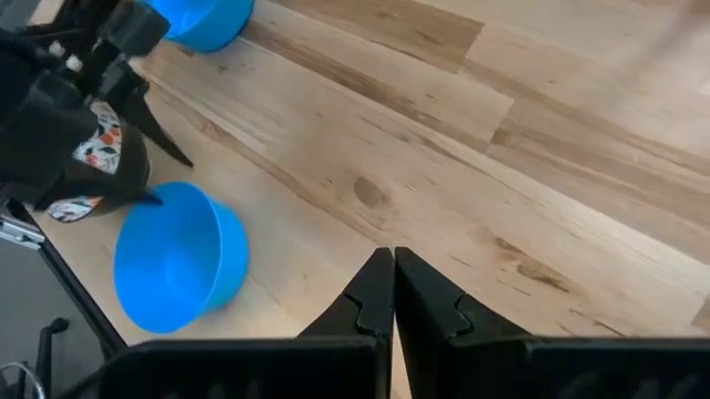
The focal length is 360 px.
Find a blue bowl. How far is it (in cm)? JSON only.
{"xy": [181, 259], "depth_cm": 34.0}
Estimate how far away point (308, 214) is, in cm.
29.9
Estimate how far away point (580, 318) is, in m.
0.214
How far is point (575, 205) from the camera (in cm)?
22.5
